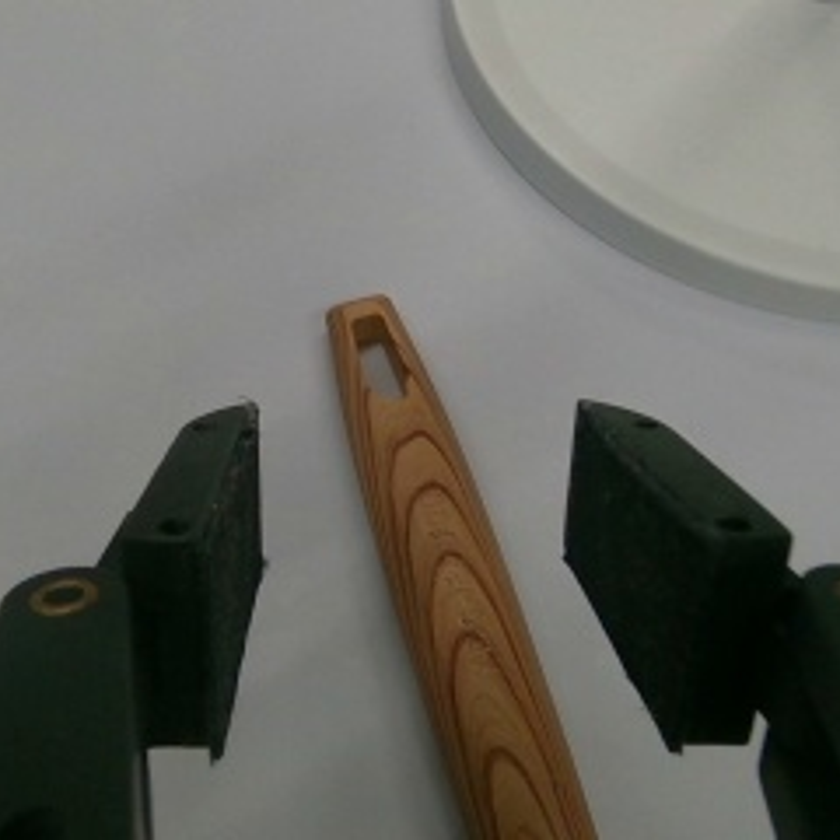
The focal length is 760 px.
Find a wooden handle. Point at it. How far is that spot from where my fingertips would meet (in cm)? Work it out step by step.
Where the fingertips would meet: at (401, 470), depth ≈ 11.4 cm
Wooden handle: at (491, 715), depth ≈ 13.0 cm
Forward = object depth - fingertip depth = 13.0 - 11.4 = 1.6 cm
Right of the fingertips ≈ 1.7 cm
Down from the fingertips ≈ 4.3 cm
Straight-line distance = √(forward² + right² + down²) = √(1.6² + 1.7² + 4.3²) = 4.9 cm
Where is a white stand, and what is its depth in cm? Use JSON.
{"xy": [813, 148], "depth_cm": 19.6}
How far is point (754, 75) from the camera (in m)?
0.205
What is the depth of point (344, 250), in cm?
18.9
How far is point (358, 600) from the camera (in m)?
0.156
